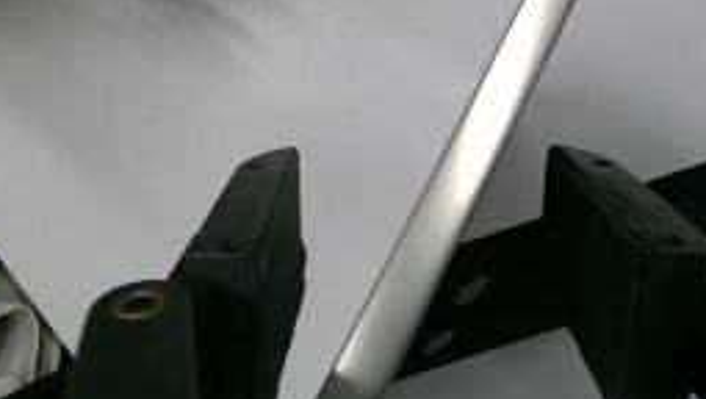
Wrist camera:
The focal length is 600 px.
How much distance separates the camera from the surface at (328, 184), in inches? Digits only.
10
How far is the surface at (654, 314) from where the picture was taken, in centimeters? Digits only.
7
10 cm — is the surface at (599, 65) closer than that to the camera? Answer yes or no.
No.
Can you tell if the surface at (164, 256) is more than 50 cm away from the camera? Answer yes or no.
No.
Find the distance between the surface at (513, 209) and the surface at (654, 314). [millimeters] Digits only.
159
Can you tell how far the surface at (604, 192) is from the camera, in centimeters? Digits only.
8
